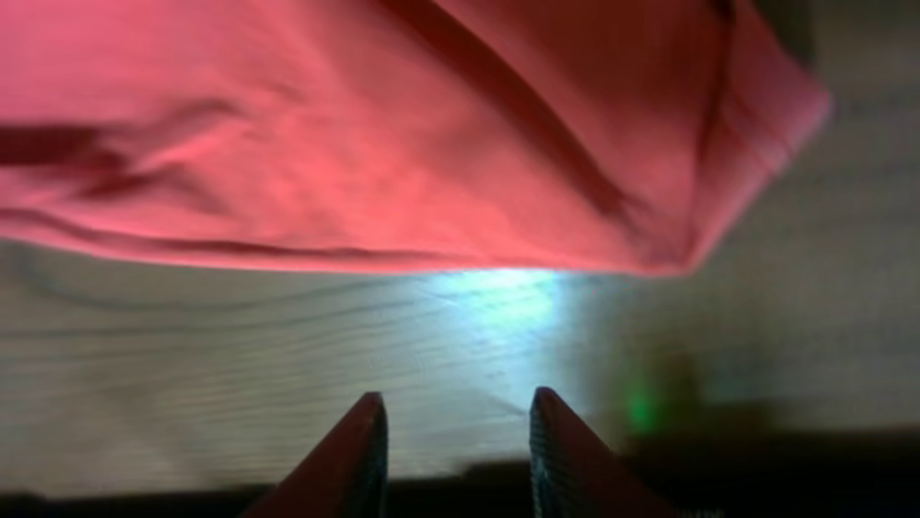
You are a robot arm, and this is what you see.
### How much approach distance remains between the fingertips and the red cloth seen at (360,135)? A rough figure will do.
Looks like 0.07 m.

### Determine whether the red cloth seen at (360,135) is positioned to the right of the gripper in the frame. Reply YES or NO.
NO

